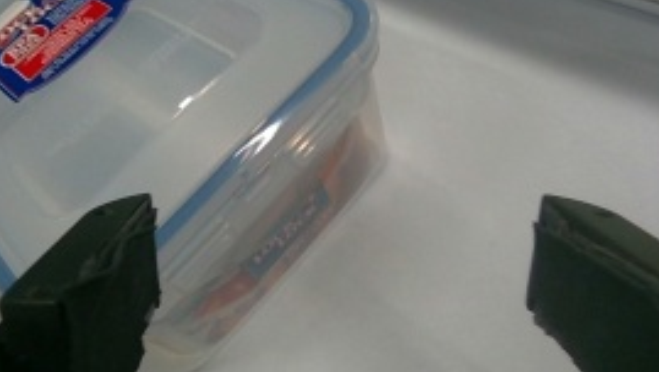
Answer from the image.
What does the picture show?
A clear plastic container with a blue-edged lid sits on a white surface, with two dark gripper fingers at the sides of the view.
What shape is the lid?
The lid is rectangular with rounded corners.
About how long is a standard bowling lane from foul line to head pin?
About 18 metres (60 feet).
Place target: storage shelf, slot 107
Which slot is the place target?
The place target is slot 107.
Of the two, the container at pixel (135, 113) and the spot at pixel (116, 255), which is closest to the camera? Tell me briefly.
The spot at pixel (116, 255), I think.
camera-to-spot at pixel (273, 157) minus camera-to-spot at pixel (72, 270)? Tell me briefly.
6.5 cm farther.
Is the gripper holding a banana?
No, it isn't.
